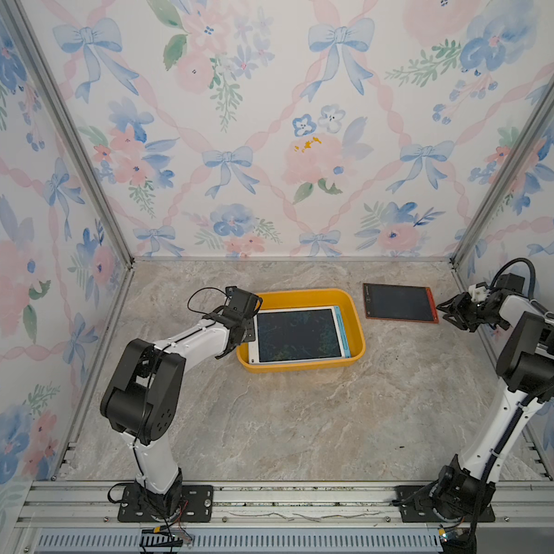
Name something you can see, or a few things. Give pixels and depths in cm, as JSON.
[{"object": "aluminium front rail frame", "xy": [247, 517], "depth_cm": 74.3}]
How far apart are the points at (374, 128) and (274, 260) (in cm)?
52.5
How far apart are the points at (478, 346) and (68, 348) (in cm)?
115.1
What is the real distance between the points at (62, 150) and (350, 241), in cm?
90.2
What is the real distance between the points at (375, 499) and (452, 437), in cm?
25.4
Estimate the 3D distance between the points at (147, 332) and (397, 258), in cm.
89.8
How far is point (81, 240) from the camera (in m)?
0.99
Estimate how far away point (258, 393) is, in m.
0.92
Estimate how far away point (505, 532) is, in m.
0.74
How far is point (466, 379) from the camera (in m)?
0.94
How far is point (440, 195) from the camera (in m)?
1.07
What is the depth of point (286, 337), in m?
1.00
